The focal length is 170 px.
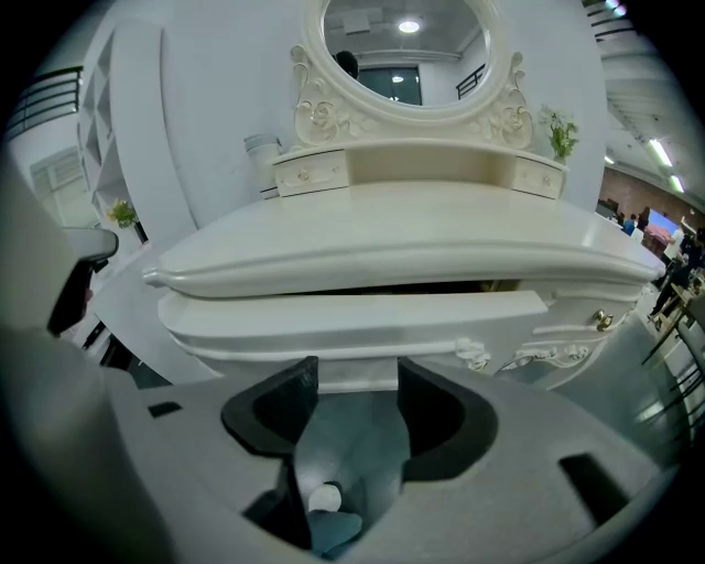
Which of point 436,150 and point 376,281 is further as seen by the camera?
point 436,150

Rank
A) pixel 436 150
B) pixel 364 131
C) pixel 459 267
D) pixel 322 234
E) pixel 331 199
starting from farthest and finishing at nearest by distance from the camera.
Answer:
pixel 364 131 > pixel 436 150 > pixel 331 199 > pixel 322 234 > pixel 459 267

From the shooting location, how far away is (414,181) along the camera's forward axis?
1.115ft

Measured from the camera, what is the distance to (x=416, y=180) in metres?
0.361

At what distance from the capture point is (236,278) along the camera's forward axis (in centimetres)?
10.2

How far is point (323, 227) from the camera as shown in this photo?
0.129 metres

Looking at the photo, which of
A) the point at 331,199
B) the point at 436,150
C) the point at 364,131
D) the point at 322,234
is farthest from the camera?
the point at 364,131

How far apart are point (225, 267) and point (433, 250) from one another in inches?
5.57

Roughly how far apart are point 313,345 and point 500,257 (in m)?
0.128

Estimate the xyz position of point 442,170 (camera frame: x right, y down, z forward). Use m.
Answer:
(0.218, -0.262, 0.340)

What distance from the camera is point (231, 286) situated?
0.105 meters

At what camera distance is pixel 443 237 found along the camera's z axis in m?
0.092

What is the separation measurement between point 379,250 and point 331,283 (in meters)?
0.034

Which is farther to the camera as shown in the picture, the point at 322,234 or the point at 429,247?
the point at 322,234

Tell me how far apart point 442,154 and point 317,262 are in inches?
16.21

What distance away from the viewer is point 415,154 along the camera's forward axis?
1.033ft

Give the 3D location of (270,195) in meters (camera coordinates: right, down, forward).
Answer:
(-0.240, -0.229, 0.415)

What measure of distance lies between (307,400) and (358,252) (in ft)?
0.294

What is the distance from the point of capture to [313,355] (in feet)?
0.305

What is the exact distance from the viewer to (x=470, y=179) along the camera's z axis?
1.114 feet

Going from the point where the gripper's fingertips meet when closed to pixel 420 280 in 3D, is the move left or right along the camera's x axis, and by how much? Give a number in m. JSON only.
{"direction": "right", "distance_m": 0.050}

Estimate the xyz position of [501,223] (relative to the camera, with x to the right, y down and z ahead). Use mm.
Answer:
(123, -44, 107)

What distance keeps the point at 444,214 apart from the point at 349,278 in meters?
0.103

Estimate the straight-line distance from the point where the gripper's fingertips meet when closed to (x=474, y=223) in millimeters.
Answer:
138

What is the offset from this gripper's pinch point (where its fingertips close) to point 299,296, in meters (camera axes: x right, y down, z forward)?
(-0.030, -0.039, 0.001)

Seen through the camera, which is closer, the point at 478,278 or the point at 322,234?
the point at 478,278
